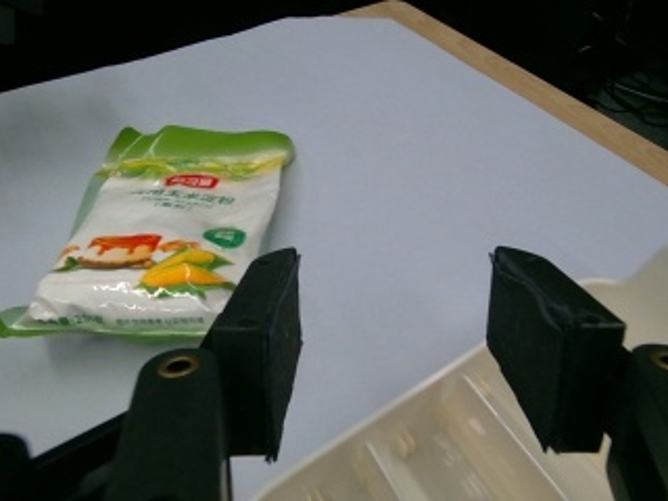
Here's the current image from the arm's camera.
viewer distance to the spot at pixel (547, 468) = 0.223 m.
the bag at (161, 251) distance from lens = 0.260 m.
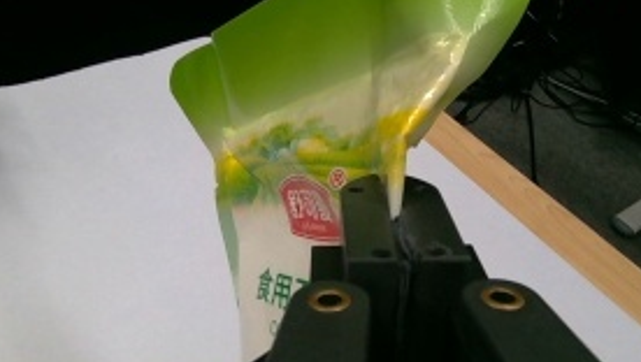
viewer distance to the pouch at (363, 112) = 0.126 m.
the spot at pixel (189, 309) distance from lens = 0.362 m.
